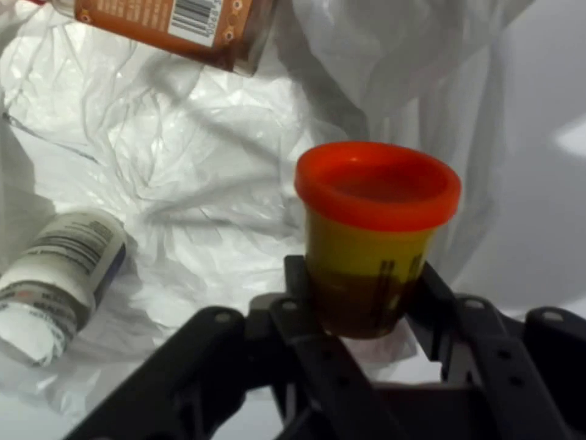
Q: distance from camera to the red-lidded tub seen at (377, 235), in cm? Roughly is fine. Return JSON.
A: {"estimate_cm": 12}
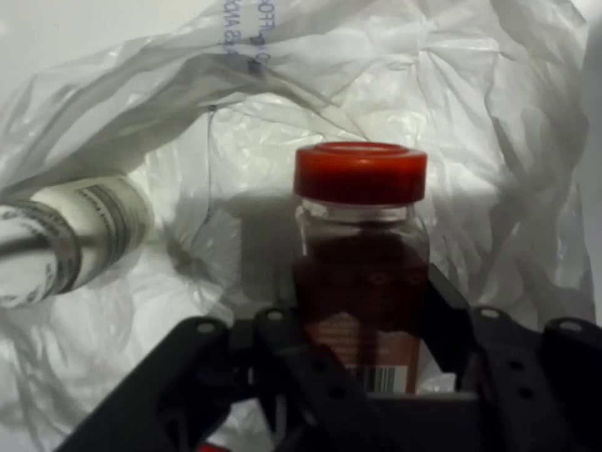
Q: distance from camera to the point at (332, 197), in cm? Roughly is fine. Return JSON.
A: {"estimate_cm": 14}
